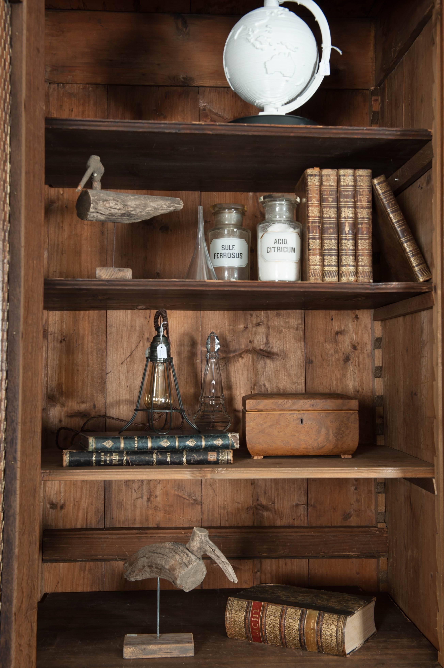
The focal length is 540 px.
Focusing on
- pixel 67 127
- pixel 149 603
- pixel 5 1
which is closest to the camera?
pixel 5 1

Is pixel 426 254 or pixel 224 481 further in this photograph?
pixel 224 481

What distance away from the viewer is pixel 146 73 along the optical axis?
59.0 inches

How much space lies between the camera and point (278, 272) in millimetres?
1192

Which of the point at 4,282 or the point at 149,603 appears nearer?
the point at 4,282

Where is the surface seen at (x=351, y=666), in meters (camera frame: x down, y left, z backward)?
(0.66, -0.26, -1.08)

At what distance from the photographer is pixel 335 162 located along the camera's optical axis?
4.28 feet

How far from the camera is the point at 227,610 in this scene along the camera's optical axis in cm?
118

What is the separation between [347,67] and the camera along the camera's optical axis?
1521mm

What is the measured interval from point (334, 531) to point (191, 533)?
41 centimetres

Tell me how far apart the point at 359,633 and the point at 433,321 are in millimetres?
679

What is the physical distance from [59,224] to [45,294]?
383 millimetres

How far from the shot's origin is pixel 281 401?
4.11 feet

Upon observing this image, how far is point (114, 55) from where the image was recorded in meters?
1.49

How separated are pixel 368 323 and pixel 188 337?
1.66 ft

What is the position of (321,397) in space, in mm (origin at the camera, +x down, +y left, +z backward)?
(150, -237, -1289)

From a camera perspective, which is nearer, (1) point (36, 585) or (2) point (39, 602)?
(1) point (36, 585)

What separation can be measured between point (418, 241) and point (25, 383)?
88 centimetres

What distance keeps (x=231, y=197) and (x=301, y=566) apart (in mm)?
1033

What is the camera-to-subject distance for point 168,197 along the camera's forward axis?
3.76 ft

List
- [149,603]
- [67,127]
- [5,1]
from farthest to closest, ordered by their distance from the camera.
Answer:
[149,603]
[67,127]
[5,1]

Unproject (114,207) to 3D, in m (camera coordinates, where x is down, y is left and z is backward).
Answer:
(-0.26, 0.22, -1.13)

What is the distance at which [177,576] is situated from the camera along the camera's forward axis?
1083mm
